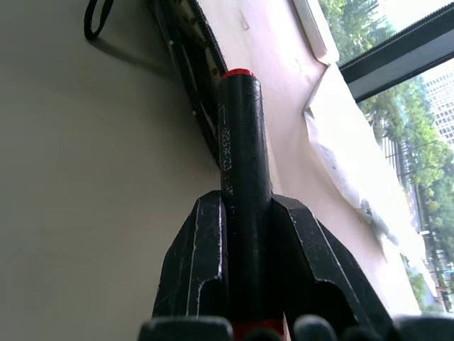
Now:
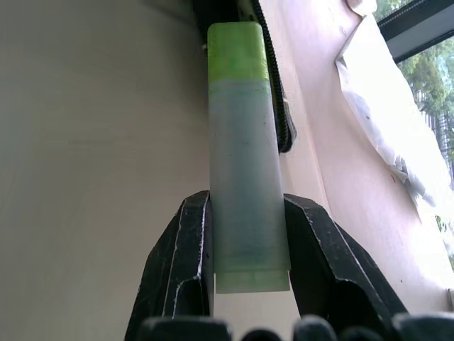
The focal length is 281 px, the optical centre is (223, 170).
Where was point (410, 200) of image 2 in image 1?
[376, 241]
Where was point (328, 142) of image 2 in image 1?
[297, 191]
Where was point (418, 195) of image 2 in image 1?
[383, 235]
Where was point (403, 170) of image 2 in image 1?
[368, 212]
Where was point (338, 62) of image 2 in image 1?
[306, 113]
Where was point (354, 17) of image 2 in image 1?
[319, 66]
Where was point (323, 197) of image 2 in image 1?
hidden
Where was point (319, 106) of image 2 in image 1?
[288, 156]
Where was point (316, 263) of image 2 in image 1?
on the gripper
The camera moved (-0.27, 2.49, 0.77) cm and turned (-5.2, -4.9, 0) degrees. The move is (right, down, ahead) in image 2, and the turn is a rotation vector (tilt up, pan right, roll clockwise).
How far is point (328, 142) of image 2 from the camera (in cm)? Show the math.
Same point in image 1: (297, 191)
Lens distortion: small
Without the rotation = (297, 191) rotated by (5.2, 4.9, 0) degrees = (323, 166)
Parallax in y = 166 − 142 = 24 px
Pixels from centre = 166 − 170 = -4 px
Depth = (focal length × move down − pixels from centre × move ahead) ÷ parallax = (281 × 2.49 − (-4) × 0.77) ÷ 24 = (699.69 − (-3.08)) ÷ 24 = 702.77 ÷ 24 = 29.3 cm
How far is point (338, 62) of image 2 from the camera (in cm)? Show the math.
Same point in image 1: (306, 113)
Lens distortion: small
Without the rotation = (306, 113) rotated by (5.2, 4.9, 0) degrees = (335, 84)
Parallax in y = 84 − 62 = 22 px
Pixels from centre = 84 − 170 = -86 px
Depth = (focal length × move down − pixels from centre × move ahead) ÷ parallax = (281 × 2.49 − (-86) × 0.77) ÷ 22 = (699.69 − (-66.22)) ÷ 22 = 765.91 ÷ 22 = 34.8 cm
